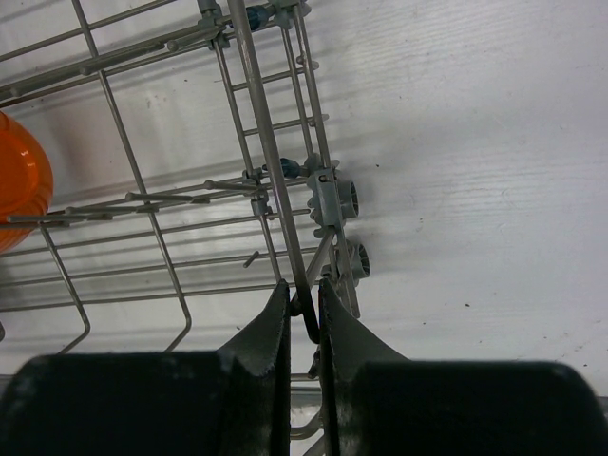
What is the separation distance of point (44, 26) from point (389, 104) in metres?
0.258

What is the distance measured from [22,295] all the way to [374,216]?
383 mm

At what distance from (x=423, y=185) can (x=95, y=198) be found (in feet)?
0.898

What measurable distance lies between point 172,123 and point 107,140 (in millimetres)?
62

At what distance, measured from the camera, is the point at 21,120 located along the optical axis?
1.017 ft

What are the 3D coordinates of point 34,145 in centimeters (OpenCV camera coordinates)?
(-20.3, -6.5, 27.0)

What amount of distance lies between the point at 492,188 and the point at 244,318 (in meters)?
0.229

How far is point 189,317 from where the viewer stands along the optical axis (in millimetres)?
345

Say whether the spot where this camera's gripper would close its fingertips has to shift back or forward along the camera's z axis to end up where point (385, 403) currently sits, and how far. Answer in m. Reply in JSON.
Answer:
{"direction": "back", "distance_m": 0.117}

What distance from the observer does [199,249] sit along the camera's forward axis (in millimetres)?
319

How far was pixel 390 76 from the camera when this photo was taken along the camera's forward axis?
0.774 ft

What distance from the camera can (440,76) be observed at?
0.230 metres

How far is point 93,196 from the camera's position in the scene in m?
0.323

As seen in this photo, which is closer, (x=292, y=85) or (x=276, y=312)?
(x=276, y=312)

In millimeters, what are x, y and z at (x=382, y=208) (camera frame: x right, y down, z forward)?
(51, -18, 270)

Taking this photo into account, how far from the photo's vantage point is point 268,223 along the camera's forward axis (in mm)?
289

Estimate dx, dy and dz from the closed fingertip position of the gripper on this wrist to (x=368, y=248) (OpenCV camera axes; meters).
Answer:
(0.044, -0.007, 0.135)

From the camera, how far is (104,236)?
1.097ft

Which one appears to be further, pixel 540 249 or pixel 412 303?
pixel 412 303

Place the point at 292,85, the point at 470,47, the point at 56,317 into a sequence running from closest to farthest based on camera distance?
the point at 470,47 → the point at 292,85 → the point at 56,317

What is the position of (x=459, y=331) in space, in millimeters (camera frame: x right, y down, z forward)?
(116, 77, 293)

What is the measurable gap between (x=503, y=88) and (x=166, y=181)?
250 mm

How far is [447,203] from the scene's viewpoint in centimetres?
25.8

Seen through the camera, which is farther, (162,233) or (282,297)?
(162,233)

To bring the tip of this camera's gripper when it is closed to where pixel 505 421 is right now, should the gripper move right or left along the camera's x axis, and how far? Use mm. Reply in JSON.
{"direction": "right", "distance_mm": 17}

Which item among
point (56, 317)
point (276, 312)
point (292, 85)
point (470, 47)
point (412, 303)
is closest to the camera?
point (276, 312)

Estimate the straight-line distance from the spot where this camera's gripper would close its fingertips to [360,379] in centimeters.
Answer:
10.9
